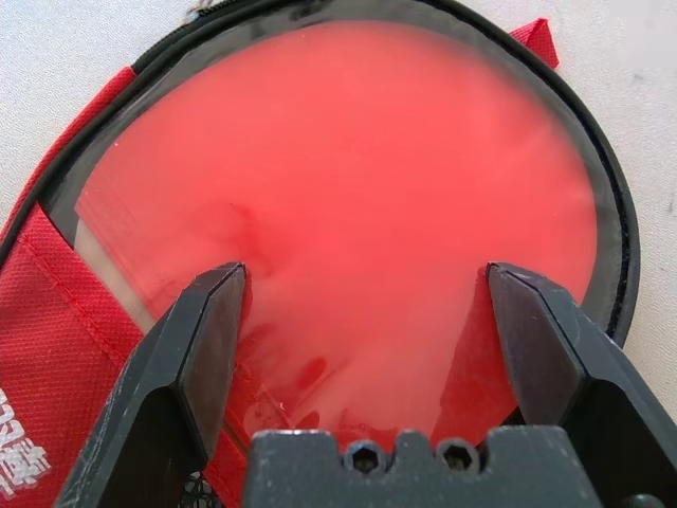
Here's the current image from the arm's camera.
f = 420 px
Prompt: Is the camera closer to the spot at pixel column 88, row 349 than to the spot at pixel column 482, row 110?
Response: yep

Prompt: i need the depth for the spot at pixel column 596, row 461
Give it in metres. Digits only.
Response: 0.077

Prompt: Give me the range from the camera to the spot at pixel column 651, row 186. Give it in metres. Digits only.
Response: 0.149

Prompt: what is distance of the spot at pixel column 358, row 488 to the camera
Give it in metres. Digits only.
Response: 0.056

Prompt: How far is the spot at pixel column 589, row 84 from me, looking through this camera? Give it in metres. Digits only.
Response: 0.164

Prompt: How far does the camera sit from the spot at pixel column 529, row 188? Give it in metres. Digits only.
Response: 0.136

